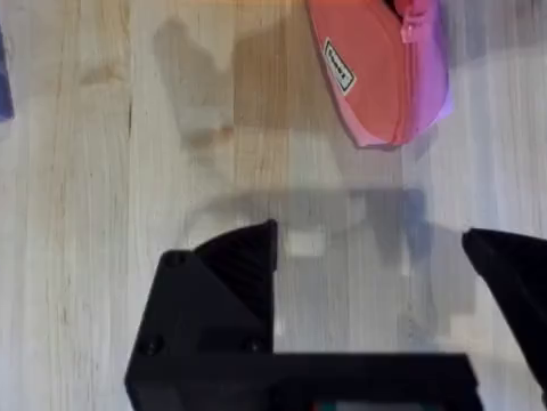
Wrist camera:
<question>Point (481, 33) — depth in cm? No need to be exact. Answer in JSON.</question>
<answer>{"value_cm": 34}</answer>
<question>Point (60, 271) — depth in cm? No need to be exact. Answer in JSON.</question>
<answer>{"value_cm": 36}</answer>
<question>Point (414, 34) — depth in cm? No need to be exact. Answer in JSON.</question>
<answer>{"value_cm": 24}</answer>
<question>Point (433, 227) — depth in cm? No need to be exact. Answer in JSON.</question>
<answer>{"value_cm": 33}</answer>
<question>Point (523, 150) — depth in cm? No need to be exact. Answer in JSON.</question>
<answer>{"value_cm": 32}</answer>
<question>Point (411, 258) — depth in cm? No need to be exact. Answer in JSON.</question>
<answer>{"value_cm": 33}</answer>
